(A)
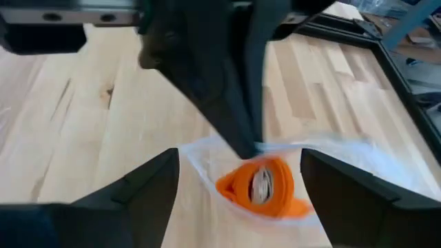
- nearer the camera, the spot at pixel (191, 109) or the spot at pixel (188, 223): the spot at pixel (188, 223)
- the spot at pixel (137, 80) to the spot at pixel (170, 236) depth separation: 85 mm
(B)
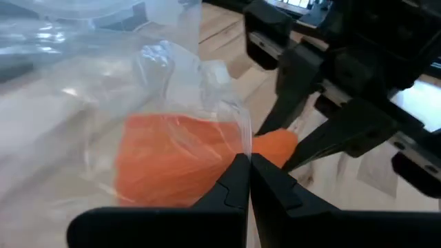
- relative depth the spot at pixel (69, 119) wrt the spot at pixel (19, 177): 62 mm
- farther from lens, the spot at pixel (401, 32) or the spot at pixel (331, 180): the spot at pixel (331, 180)
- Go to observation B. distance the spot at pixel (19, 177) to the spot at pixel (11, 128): 80 mm
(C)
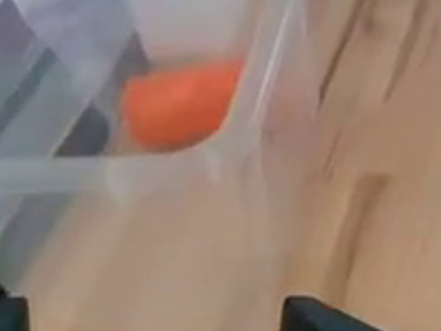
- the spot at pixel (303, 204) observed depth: 453 mm
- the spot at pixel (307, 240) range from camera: 431 mm
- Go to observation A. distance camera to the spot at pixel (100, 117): 264 mm
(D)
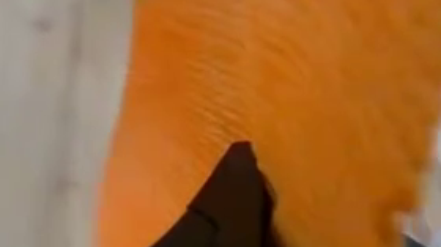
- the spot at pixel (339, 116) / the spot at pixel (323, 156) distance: 7 mm
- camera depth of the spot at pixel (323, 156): 82 mm
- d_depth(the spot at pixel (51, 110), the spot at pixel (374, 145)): 271 mm
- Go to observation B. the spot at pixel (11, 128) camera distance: 276 mm
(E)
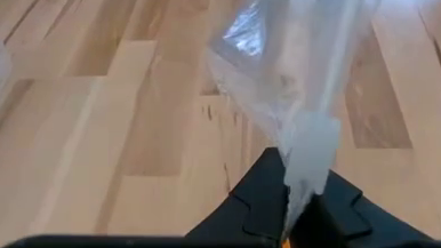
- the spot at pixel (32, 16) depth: 435 mm
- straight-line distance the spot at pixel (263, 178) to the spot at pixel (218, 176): 198 mm
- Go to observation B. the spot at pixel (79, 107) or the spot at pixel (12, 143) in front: the spot at pixel (12, 143)
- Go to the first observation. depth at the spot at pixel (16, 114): 240 mm
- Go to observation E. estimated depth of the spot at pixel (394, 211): 246 mm
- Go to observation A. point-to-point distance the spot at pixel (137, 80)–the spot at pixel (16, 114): 135 mm
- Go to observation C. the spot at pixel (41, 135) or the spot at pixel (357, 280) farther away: the spot at pixel (41, 135)
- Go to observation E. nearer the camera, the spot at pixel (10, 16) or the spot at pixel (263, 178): the spot at pixel (263, 178)
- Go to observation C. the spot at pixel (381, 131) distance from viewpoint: 482 mm
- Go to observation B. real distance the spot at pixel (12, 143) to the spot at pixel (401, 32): 382 mm
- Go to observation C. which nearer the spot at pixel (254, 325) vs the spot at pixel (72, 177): the spot at pixel (72, 177)
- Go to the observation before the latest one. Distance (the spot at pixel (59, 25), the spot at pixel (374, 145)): 388 mm
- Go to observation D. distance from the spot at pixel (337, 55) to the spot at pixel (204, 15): 53 mm
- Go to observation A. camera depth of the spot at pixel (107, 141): 252 mm
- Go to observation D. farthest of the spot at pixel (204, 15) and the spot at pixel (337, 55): the spot at pixel (204, 15)
